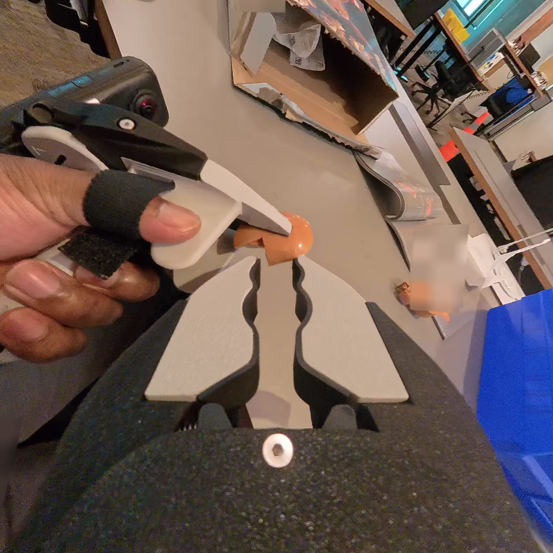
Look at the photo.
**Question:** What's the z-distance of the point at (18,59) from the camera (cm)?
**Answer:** 100.3

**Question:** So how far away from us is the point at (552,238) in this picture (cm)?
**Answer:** 284.2

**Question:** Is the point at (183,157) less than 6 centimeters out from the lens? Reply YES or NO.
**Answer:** NO

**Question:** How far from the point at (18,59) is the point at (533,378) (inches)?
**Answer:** 70.7

